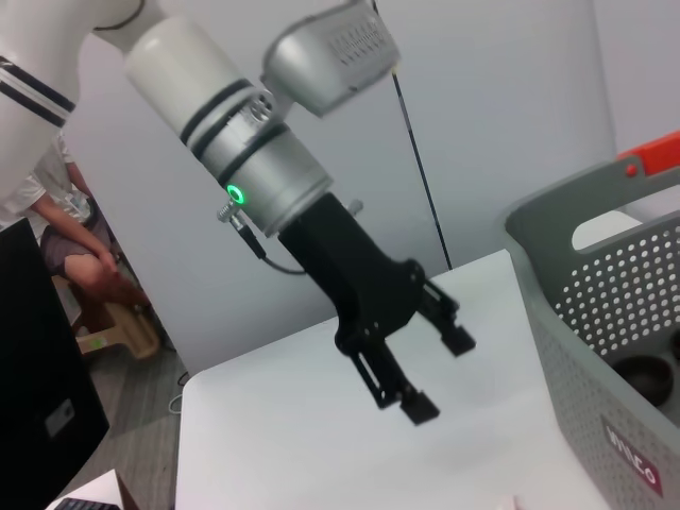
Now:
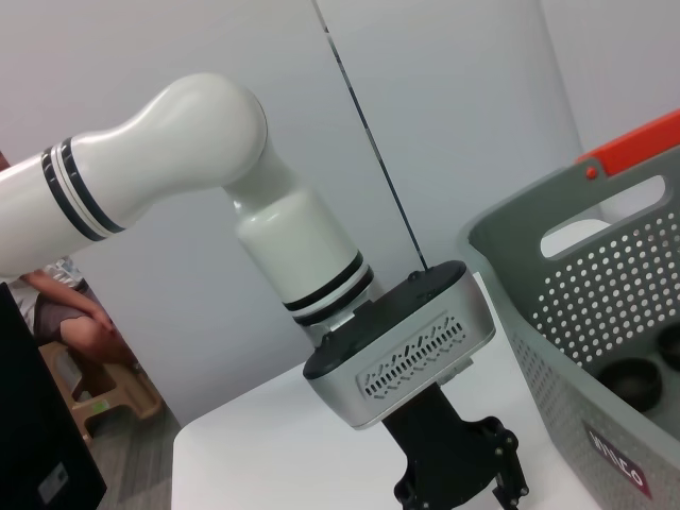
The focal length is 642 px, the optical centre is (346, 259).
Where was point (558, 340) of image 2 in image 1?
[576, 331]
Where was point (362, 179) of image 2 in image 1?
[391, 149]
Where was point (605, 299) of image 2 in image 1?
[627, 295]
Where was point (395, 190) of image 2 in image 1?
[422, 164]
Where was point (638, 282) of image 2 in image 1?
[661, 282]
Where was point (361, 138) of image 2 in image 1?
[394, 108]
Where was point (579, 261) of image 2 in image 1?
[607, 257]
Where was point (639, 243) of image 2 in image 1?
[667, 244]
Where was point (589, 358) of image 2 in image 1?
[603, 351]
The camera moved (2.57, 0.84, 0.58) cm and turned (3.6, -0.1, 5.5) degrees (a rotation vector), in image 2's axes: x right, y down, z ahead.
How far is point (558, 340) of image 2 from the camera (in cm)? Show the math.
In image 1: (576, 331)
Lens distortion: small
With the camera's turn undone = (576, 331) rotated by (-3.6, 0.1, -5.5) degrees = (587, 349)
Disparity in x = 587 - 558 = 29 px
Pixels from centre = 587 - 346 = 241 px
Depth = (focal length * move right - pixels from centre * move ahead) / disparity = (642 * 2.57 - 241 * 0.58) / 29 = (1649.94 - 139.78) / 29 = 1510.16 / 29 = 52.1 cm
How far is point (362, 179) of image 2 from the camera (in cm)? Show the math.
In image 1: (391, 149)
Lens distortion: small
With the camera's turn undone = (391, 149) rotated by (-3.6, 0.1, -5.5) degrees = (383, 186)
Disparity in x = 383 - 362 = 21 px
Pixels from centre = 383 - 346 = 37 px
Depth = (focal length * move right - pixels from centre * move ahead) / disparity = (642 * 2.57 - 37 * 0.58) / 21 = (1649.94 - 21.46) / 21 = 1628.48 / 21 = 77.5 cm
